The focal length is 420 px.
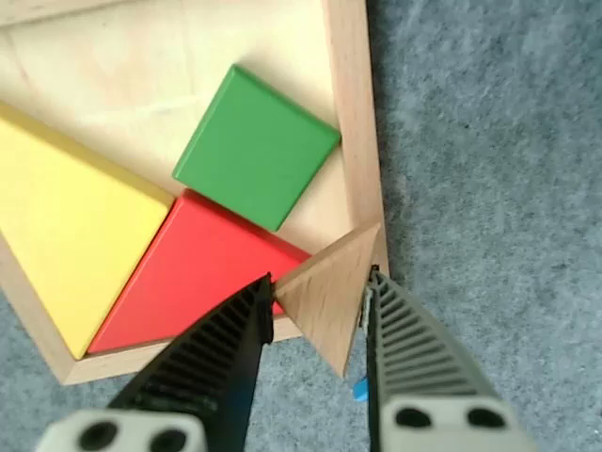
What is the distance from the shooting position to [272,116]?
11.6 centimetres

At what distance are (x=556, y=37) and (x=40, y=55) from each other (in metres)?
0.143

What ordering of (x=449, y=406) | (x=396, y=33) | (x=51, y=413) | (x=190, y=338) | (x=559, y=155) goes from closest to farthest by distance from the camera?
(x=449, y=406) < (x=190, y=338) < (x=396, y=33) < (x=559, y=155) < (x=51, y=413)

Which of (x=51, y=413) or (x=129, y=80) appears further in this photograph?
(x=51, y=413)

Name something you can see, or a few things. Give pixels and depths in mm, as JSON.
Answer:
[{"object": "yellow triangle", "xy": [66, 236], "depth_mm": 127}, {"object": "plain wooden triangle", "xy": [328, 295], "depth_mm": 114}, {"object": "red triangle", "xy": [198, 273], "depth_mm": 137}, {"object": "green square", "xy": [256, 145], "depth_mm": 119}]

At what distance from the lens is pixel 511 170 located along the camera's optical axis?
0.142m

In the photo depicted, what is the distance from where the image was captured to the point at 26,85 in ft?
0.375

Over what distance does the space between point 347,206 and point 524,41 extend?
69 millimetres

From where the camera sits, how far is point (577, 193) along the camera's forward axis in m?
0.148

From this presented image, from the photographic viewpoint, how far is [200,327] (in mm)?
101

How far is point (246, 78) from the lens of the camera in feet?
0.366

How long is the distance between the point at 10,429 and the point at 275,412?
0.108m

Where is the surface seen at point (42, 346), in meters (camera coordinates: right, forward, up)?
(-0.087, 0.144, -0.041)

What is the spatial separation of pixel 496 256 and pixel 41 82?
0.512 ft

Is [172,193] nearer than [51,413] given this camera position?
Yes

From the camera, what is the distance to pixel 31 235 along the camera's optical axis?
0.413 feet

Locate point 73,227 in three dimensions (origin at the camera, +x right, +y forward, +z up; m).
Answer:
(-0.067, 0.126, 0.000)

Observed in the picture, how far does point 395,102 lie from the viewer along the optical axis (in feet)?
0.419
